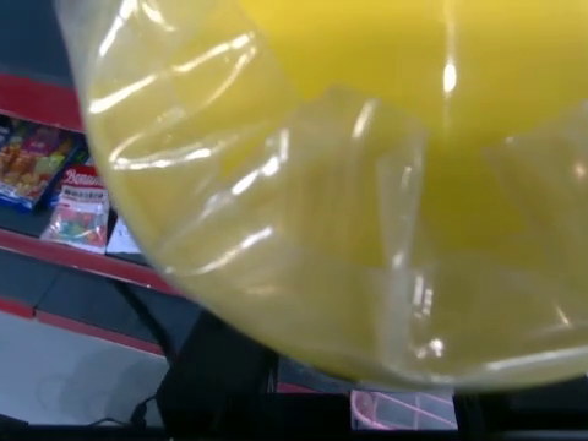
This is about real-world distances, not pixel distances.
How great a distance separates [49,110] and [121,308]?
832mm

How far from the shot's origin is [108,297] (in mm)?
1140

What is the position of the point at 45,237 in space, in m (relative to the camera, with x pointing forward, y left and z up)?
(0.781, 0.464, -0.031)

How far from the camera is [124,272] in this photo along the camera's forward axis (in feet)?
2.52

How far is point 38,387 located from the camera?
3.691ft

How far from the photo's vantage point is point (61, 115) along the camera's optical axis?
0.40m

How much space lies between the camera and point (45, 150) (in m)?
0.85

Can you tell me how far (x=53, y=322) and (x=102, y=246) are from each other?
1.803ft

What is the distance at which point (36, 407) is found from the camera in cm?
110.3

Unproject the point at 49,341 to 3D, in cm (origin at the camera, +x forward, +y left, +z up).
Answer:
(117.9, 69.0, -34.2)

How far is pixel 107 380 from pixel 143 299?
0.783 feet

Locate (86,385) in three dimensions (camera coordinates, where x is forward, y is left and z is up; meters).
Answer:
(1.121, 0.560, -0.447)

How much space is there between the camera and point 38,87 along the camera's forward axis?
39.5 cm

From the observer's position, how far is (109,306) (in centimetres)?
112.8

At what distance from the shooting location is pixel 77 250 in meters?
0.77

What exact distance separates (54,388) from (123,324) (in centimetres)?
25.7

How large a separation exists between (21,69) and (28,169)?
0.51m
